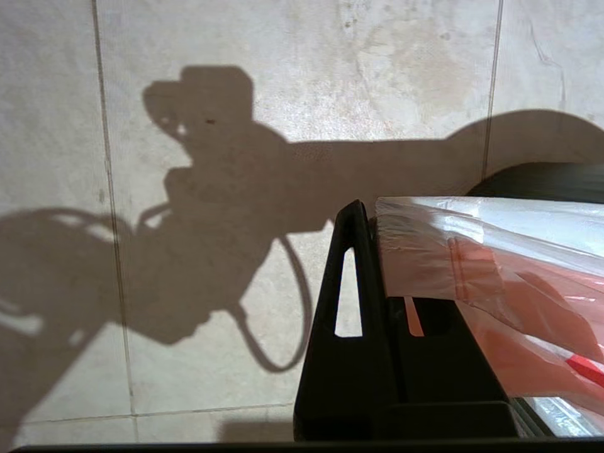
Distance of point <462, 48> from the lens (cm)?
32.6
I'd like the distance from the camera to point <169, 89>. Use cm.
31.8
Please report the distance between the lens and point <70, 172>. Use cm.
32.6
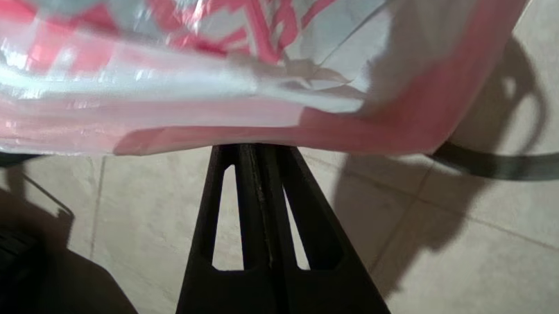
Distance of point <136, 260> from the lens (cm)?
53.0
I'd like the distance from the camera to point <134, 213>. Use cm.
50.3
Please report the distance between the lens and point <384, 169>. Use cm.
43.3
